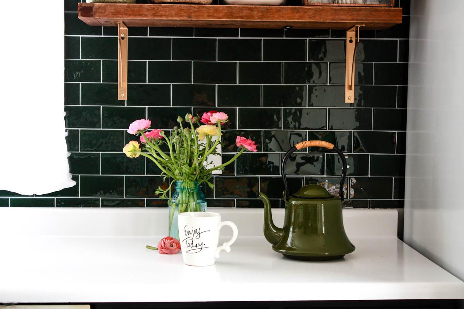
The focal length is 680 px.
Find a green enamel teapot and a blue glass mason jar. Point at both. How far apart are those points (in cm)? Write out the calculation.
Green enamel teapot: pixel (309, 218), depth ≈ 154.7 cm
Blue glass mason jar: pixel (184, 204), depth ≈ 163.7 cm
Gap across the image ≈ 29.0 cm
Depth gap = 163.7 − 154.7 = 9.0 cm
Distance = √(gap across the image² + depth gap²) = √(29.0² + 9.0²) = 30.4 cm
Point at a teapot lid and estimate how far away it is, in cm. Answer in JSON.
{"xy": [313, 191], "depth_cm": 157.1}
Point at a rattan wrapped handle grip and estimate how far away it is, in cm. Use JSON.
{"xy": [314, 144], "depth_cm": 162.8}
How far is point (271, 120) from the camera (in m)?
1.845
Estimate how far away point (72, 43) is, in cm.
182.8
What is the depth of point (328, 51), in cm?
184.1
